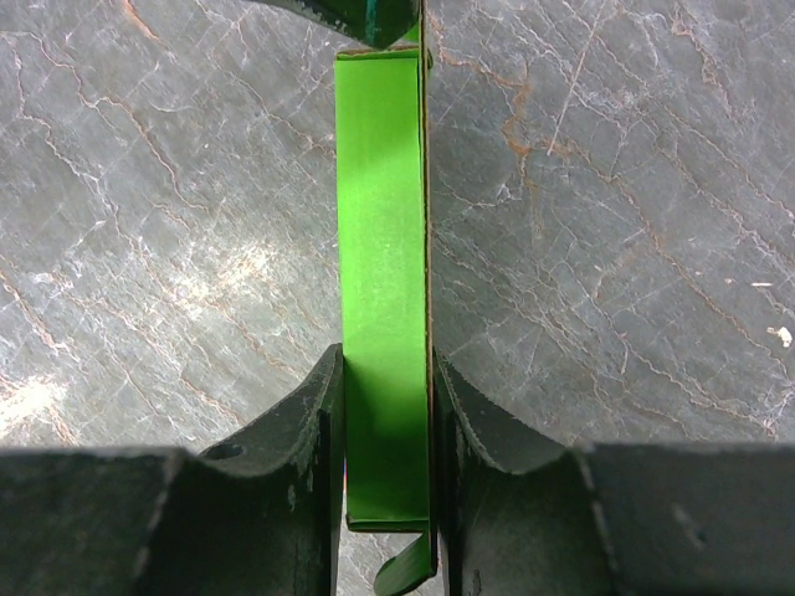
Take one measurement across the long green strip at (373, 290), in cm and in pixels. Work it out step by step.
Physical span ≈ 2.2 cm
Edges: (341, 292), (425, 289)
Span in pixels = √((425 - 341)² + (292 - 289)²) = 84 px
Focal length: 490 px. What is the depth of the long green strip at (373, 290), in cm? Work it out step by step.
Distance = focal length × physical span / span in pixels = 490 × 2.2 / 84 = 12.8 cm
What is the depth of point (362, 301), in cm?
12.6
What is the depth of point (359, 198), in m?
0.13
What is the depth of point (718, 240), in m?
0.20
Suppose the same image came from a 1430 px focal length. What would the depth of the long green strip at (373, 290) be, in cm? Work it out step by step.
Distance = focal length × physical span / span in pixels = 1430 × 2.2 / 84 = 37.5 cm
